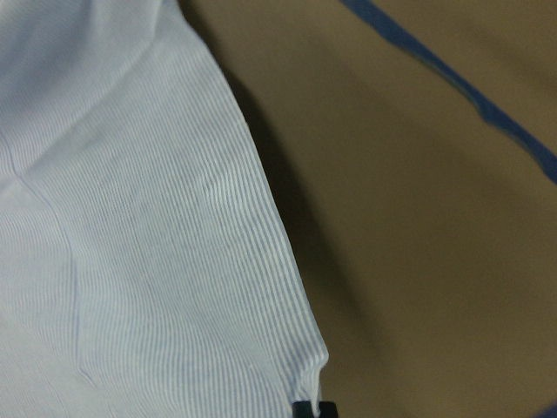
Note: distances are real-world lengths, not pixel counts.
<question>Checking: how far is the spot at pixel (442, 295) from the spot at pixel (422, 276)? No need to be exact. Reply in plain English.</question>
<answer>They're about 15 mm apart.</answer>
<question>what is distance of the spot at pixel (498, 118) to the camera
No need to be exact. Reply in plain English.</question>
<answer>The camera is 203 mm from the spot at pixel (498, 118).</answer>
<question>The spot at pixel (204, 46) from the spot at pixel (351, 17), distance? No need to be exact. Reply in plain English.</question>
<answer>86 mm or so.</answer>
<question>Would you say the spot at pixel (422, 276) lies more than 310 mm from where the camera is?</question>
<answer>No.</answer>
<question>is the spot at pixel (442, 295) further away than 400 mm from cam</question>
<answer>No.</answer>
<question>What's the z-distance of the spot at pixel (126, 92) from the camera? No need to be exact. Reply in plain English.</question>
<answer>It's about 250 mm away.</answer>
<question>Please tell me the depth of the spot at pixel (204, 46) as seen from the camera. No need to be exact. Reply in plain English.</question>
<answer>The depth is 238 mm.</answer>
